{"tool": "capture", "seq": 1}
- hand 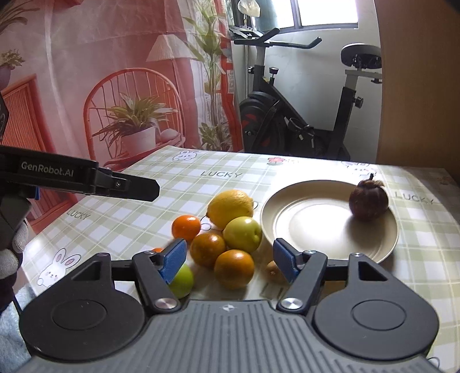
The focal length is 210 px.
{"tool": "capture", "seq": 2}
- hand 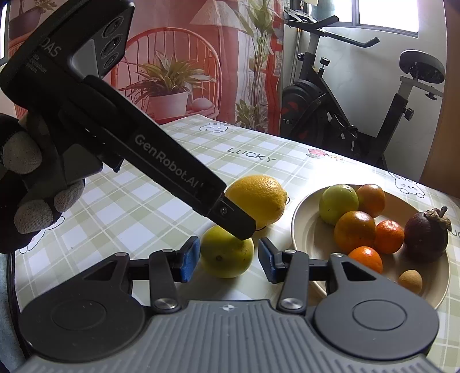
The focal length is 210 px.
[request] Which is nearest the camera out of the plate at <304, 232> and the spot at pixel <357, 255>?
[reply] the spot at pixel <357, 255>
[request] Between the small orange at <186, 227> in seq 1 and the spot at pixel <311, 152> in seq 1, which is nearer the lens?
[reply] the small orange at <186, 227> in seq 1
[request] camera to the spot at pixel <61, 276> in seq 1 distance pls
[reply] approx. 24.4cm
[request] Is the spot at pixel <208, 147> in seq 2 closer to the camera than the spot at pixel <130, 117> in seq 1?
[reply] yes
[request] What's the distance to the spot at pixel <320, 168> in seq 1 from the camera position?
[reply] approx. 43.6cm
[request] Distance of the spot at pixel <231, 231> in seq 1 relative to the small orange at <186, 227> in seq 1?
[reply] approx. 6.9cm
